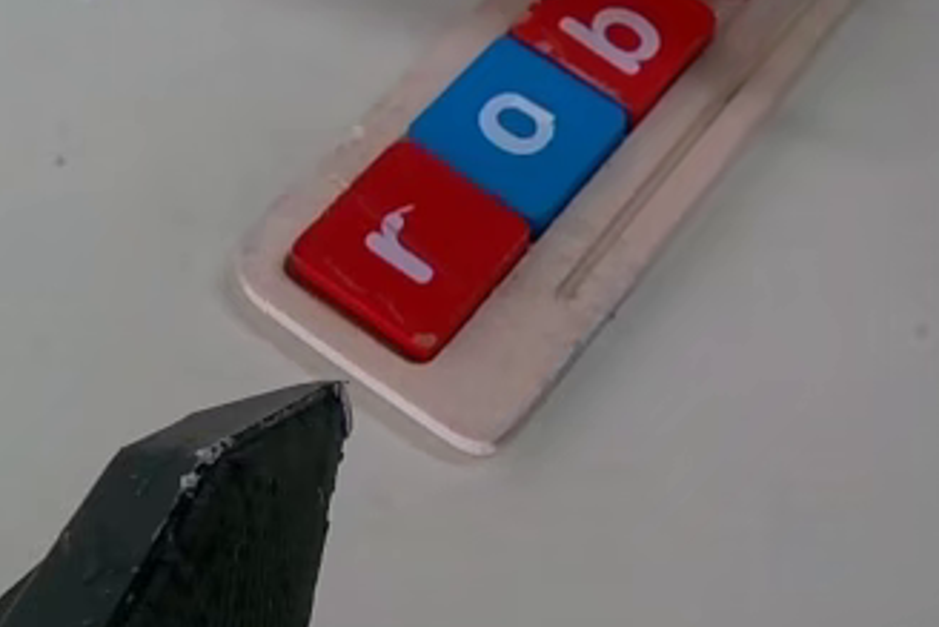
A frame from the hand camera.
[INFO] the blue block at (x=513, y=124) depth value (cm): 21
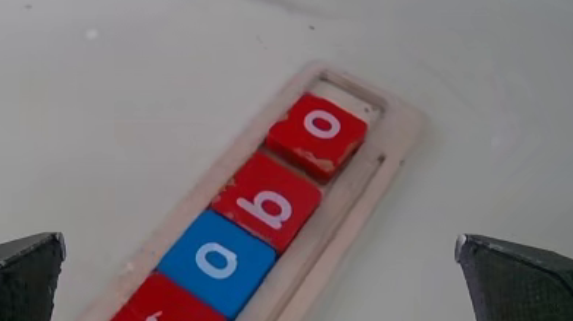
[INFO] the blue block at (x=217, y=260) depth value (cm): 19
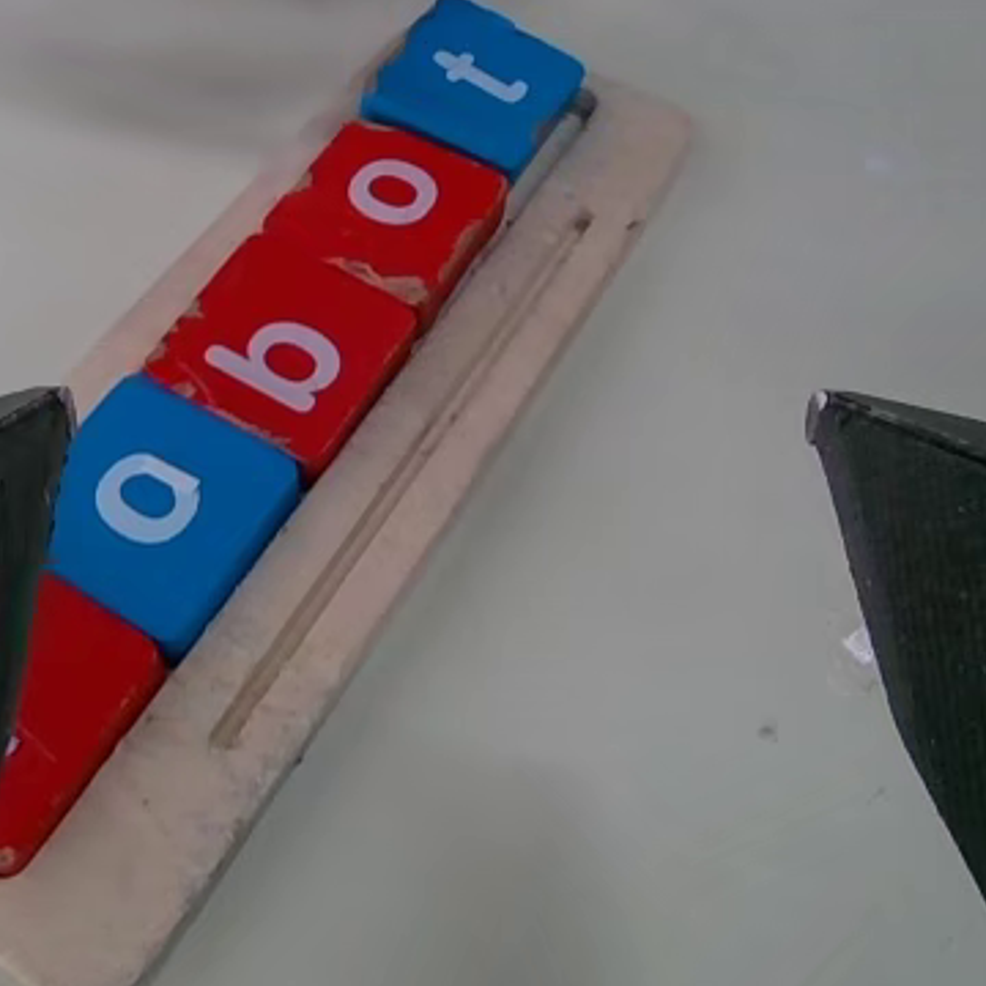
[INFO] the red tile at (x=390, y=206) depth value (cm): 18
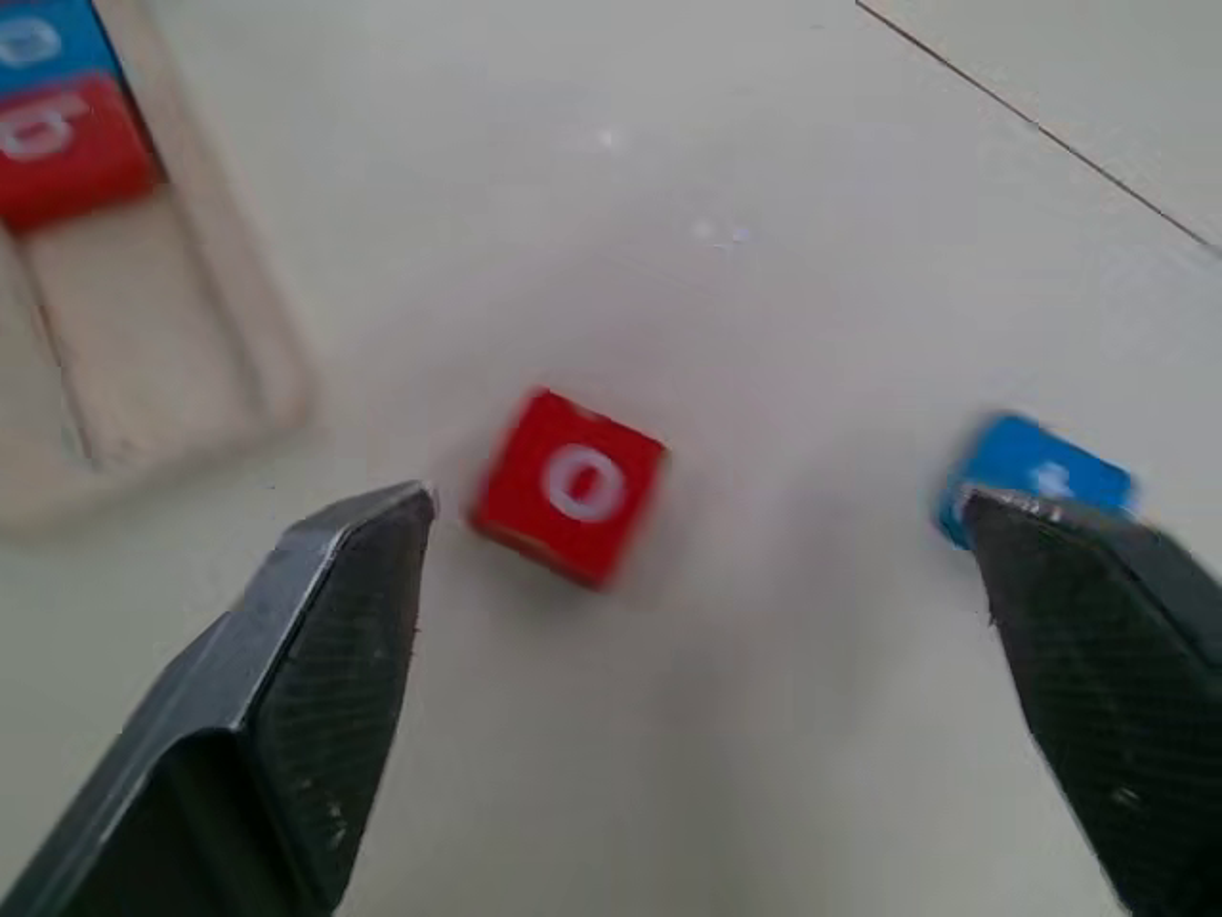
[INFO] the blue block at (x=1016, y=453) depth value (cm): 16
